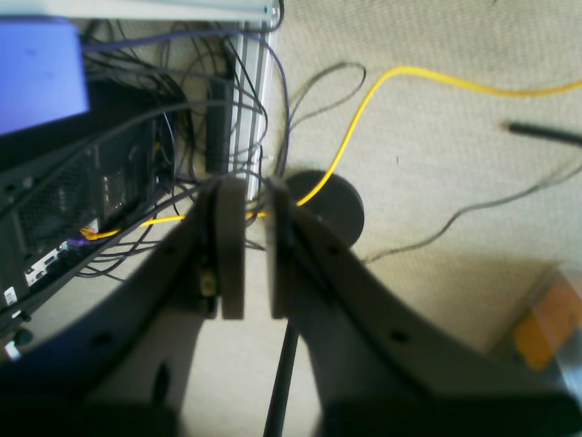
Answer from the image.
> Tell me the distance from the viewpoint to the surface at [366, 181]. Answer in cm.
about 71.0 cm
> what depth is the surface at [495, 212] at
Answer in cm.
about 70.5 cm
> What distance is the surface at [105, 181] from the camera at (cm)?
about 52.4 cm
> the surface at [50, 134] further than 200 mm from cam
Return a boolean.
true
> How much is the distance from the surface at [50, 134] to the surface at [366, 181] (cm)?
about 56.7 cm
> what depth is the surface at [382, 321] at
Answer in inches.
about 2.5 in
